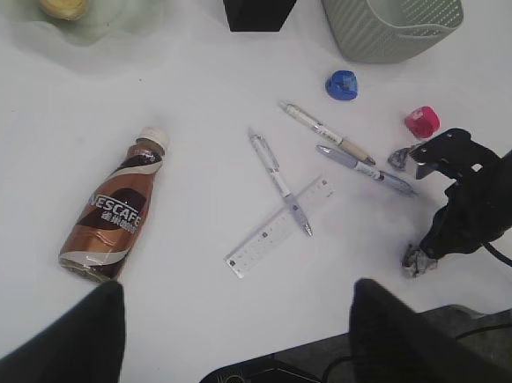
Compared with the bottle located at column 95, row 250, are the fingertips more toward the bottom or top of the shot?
Bottom
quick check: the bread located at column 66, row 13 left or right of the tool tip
Left
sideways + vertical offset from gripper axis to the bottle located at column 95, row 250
12.4 centimetres left; 11.0 centimetres down
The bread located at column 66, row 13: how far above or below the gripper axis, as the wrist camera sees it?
8.8 centimetres up
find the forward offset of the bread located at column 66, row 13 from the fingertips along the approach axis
40.0 centimetres
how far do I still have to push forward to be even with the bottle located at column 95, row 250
24.0 centimetres
